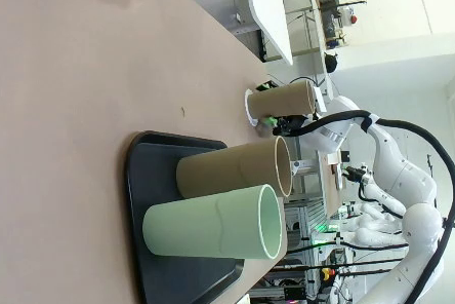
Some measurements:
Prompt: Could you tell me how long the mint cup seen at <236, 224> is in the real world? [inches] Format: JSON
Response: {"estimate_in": 6.7}

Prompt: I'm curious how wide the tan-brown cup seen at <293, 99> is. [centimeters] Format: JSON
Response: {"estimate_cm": 7.1}

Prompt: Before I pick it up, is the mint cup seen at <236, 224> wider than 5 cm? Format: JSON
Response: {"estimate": true}

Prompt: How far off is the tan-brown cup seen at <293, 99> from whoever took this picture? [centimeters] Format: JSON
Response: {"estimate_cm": 91.0}

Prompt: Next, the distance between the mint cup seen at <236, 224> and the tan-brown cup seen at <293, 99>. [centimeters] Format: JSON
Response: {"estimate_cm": 59.3}

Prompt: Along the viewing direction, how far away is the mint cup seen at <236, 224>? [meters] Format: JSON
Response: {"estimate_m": 0.386}

